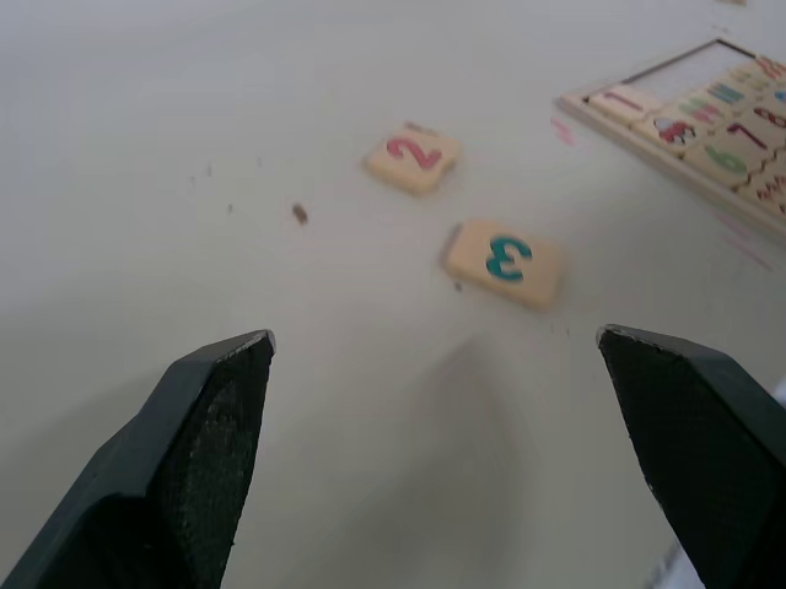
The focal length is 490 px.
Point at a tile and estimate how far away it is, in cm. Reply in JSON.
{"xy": [520, 266], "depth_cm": 16.0}
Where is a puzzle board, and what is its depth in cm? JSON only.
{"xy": [700, 111], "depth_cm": 25.1}
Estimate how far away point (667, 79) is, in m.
0.28
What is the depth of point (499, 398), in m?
0.13
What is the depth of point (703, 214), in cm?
20.2
